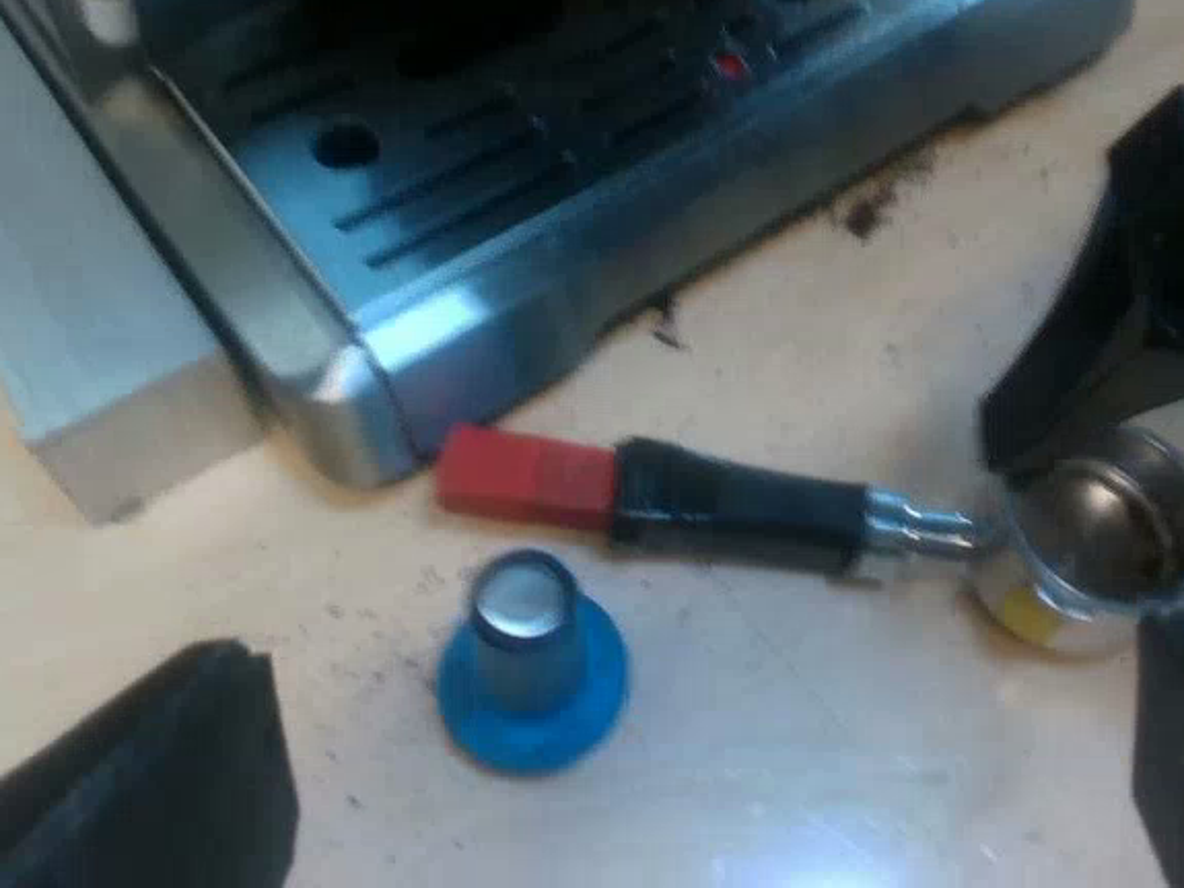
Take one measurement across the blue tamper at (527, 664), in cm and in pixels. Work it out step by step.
True span ~ 4.9 cm
Edge pixels: (453, 631), (621, 708)
Span in pixels = sqrt((621 - 453)**2 + (708 - 631)**2) = 185 px
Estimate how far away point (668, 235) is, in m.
0.360
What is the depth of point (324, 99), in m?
0.359
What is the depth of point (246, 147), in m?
0.349
